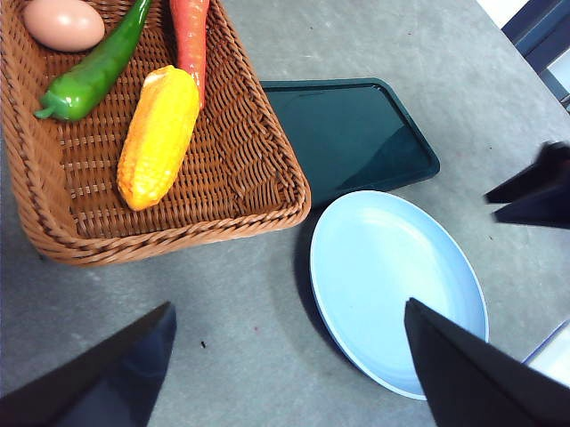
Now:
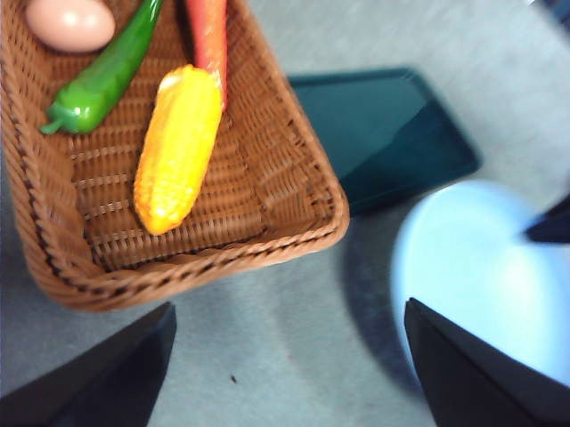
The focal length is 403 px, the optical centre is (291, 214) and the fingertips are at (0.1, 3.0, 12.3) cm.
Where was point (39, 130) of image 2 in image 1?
[34, 114]
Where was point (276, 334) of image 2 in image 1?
[244, 307]
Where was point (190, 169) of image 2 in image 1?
[169, 154]
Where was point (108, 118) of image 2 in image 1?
[95, 110]
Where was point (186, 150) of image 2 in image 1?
[166, 137]
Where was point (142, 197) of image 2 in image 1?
[125, 175]
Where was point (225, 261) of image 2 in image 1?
[198, 231]
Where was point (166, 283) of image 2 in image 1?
[143, 246]
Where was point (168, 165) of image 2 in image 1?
[149, 148]
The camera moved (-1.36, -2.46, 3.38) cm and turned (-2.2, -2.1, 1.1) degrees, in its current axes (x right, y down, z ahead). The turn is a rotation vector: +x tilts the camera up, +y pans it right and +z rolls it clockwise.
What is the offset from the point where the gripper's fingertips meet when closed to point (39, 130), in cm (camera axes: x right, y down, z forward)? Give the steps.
Same point in image 1: (34, 114)
Lens distortion: small
Corrected for the turn = (34, 114) rotated by (2.2, 2.1, -1.1) degrees = (50, 105)
Shift in y = 105 - 130 = -25 px
Pixels from centre = 105 - 214 = -109 px
Depth = (focal length * move down - pixels from centre * move ahead) / shift = (403 * (-2.46) - (-109) * 3.38) / (-25) = (-991.38 - (-368.42)) / (-25) = -622.96 / (-25) = 24.9 cm
Right of the camera: about -15.4 cm
Down from the camera: about -5.1 cm
Offset = (right, down, depth) - fingertips = (-15.4, -5.1, 24.9) - (0.1, 3.0, 12.3) = (-15.5, -8.1, 12.6) cm
Between the fingers? no
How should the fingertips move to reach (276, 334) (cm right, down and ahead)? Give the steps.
Same point in image 1: (244, 307)
Lens distortion: small
Corrected for the turn = (244, 307) rotated by (2.2, 2.1, -1.1) degrees = (261, 291)
Shift in y = 291 - 334 = -43 px
Pixels from centre = 291 - 214 = 77 px
Depth = (focal length * move down - pixels from centre * move ahead) / shift = (403 * (-2.46) - 77 * 3.38) / (-43) = (-991.38 - 260.26) / (-43) = -1251.64 / (-43) = 29.1 cm
Right of the camera = (x - centre x) * depth / focal length = (276 - 291) * 29.1 / 403 = -1.1 cm
Down from the camera = (y - centre y) * depth / focal length = (334 - 214) * 29.1 / 403 = 8.7 cm
Offset = (right, down, depth) - fingertips = (-1.1, 8.7, 29.1) - (0.1, 3.0, 12.3) = (-1.2, 5.7, 16.8) cm
Between the fingers? no
